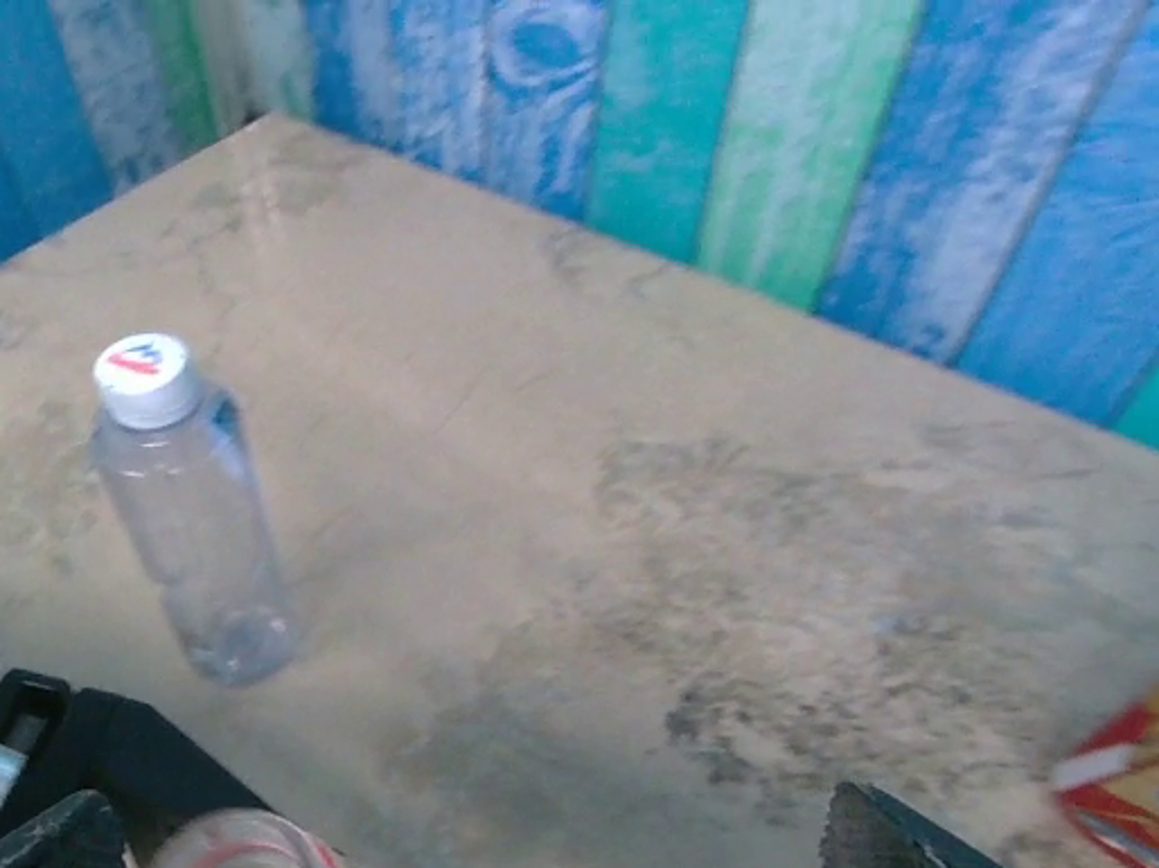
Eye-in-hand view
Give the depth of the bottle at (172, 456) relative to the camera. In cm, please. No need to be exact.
Roughly 31 centimeters.
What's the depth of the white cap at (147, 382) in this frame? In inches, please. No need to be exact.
I'd estimate 12 inches.
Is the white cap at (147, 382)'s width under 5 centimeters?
yes
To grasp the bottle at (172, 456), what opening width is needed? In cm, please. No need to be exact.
It measures about 5 centimeters.
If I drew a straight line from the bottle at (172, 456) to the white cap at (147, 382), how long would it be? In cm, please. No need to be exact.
I get 3 centimeters.
